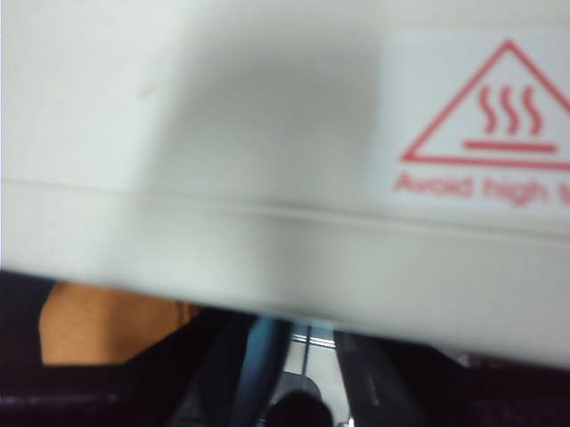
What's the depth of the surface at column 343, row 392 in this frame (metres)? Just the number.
0.232
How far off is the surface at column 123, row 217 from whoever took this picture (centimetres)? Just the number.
6.2
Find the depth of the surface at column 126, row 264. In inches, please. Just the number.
2.4
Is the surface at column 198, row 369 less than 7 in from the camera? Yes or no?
yes
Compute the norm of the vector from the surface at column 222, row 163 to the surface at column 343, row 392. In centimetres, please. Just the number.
20.9
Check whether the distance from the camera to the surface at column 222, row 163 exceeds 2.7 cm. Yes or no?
yes
